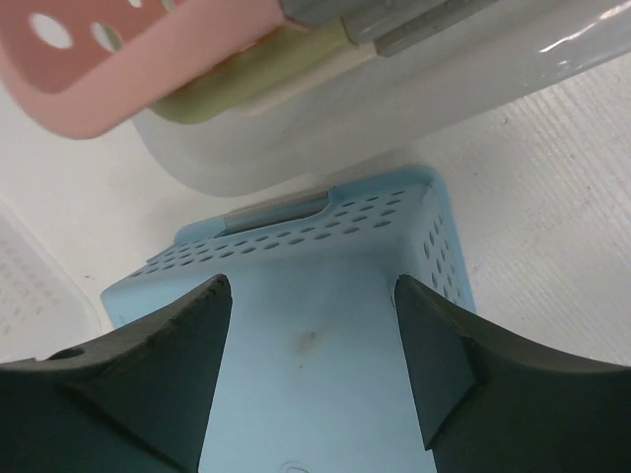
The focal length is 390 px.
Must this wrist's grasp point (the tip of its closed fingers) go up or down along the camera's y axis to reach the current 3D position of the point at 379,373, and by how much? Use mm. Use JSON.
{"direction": "down", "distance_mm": 42}

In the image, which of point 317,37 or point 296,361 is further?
point 296,361

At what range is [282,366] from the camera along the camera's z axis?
190 millimetres

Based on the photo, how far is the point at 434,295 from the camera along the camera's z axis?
0.120 m

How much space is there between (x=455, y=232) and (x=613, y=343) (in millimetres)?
106

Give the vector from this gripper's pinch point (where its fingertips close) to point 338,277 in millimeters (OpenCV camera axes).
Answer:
(11, -1, 14)

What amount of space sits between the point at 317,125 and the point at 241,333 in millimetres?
127

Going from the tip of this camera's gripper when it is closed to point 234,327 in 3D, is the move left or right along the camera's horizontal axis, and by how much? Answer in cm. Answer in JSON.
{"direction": "left", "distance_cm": 4.0}

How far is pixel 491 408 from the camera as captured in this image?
70 millimetres

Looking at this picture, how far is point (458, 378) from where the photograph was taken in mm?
86

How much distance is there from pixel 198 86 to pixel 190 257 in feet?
0.433

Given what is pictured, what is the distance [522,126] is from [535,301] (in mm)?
99

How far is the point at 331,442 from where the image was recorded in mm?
196

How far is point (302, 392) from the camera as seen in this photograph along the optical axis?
191mm

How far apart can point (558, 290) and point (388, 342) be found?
11.6 centimetres

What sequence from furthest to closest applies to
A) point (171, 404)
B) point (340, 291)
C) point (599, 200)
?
point (599, 200) → point (340, 291) → point (171, 404)

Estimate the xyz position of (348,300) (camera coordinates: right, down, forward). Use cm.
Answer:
(1.3, 2.6, 16.4)

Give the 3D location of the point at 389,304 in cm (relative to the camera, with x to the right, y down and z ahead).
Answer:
(3.0, 2.7, 15.8)

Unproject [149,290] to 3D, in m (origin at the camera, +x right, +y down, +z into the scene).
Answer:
(-0.092, 0.028, 0.210)

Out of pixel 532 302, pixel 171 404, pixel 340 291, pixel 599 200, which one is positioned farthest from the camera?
pixel 532 302

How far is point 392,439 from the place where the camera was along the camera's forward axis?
18.0 centimetres

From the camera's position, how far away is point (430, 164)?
21.4 centimetres

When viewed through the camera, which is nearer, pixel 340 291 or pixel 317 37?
pixel 317 37

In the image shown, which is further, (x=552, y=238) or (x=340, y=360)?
(x=552, y=238)

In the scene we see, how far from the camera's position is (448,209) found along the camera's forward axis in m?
0.217

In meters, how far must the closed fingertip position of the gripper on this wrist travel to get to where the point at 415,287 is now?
0.041

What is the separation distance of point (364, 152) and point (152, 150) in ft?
0.520
